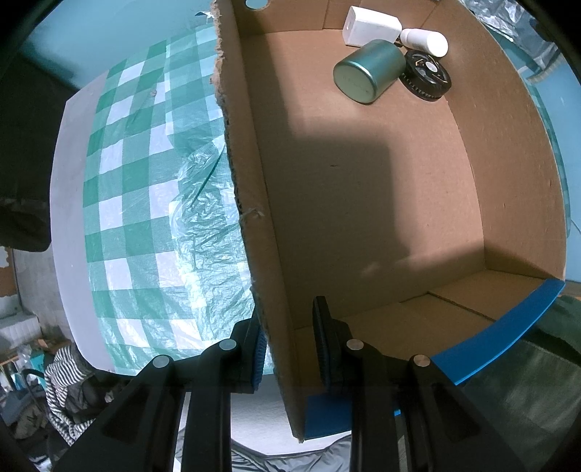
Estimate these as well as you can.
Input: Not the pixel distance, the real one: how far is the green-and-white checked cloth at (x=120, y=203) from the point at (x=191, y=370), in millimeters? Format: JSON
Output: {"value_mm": 182}
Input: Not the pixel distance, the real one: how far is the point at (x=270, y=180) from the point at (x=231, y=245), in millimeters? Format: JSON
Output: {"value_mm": 60}
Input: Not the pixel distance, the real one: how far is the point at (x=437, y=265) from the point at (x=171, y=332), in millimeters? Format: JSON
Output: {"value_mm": 255}
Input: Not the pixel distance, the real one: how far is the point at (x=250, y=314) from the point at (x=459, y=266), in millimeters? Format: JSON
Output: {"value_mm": 207}
